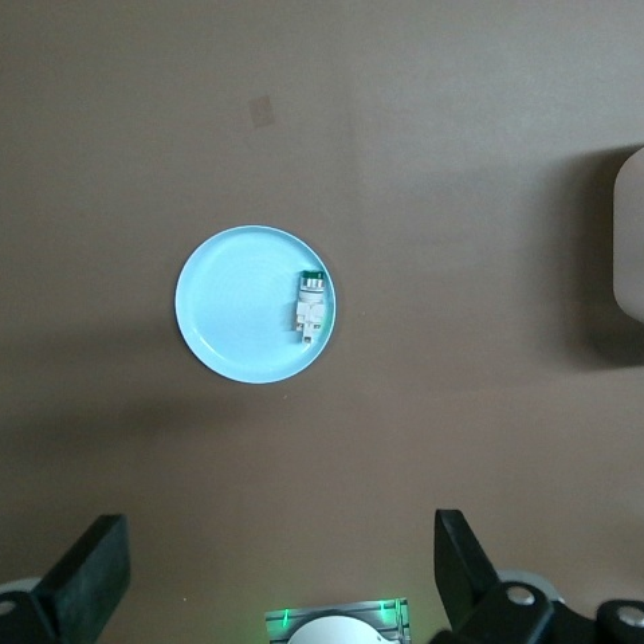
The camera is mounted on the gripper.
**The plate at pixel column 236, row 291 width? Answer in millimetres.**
Approximately 186 millimetres.

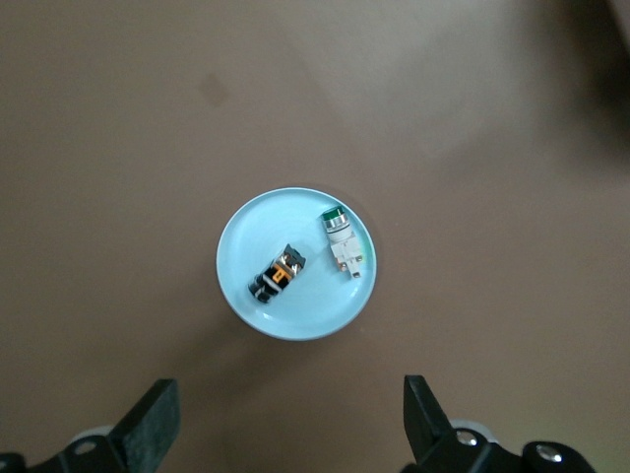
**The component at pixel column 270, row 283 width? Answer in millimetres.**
Approximately 28 millimetres.

